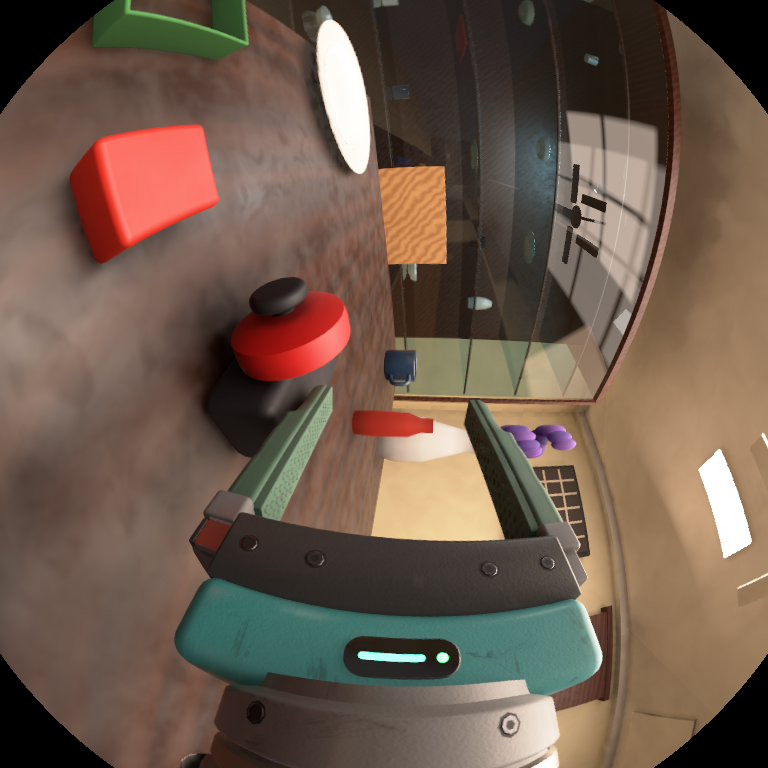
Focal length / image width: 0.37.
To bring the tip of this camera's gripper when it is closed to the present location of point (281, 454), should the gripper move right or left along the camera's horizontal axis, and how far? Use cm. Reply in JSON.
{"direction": "left", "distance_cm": 4.7}

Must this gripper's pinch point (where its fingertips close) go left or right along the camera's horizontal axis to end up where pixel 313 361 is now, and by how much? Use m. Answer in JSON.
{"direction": "left", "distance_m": 0.043}

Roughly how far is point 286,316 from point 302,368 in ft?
0.099

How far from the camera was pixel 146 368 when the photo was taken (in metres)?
0.098

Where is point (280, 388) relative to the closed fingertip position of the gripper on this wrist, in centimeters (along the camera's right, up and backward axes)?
(-6.3, 1.1, 2.7)

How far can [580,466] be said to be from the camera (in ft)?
8.555

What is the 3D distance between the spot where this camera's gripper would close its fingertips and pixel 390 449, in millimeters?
514

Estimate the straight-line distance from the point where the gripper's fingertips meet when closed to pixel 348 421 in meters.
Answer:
0.277

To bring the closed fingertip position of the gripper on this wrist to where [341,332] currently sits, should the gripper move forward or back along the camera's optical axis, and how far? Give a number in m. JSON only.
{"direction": "back", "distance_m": 0.027}

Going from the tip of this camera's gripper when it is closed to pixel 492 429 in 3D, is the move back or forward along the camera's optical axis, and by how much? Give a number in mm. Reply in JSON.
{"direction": "back", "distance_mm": 39}

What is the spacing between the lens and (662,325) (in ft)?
5.077

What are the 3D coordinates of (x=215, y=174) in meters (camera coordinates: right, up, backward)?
(-0.103, 0.128, -0.117)

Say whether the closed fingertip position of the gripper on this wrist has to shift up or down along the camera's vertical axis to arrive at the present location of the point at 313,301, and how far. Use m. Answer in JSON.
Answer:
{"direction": "up", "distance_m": 0.058}

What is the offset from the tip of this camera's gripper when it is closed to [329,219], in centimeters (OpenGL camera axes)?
(-7.8, 21.9, -14.2)

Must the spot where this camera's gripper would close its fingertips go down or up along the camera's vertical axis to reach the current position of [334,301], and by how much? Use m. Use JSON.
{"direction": "up", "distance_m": 0.059}

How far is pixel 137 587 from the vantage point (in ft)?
0.235

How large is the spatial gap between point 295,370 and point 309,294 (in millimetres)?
53

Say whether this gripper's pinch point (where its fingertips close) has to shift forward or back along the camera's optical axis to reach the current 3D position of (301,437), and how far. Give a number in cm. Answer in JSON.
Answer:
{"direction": "back", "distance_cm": 5.6}

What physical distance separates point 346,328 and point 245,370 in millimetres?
58

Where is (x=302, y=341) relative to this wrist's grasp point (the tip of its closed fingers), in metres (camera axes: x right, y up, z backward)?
(-0.047, 0.033, 0.042)
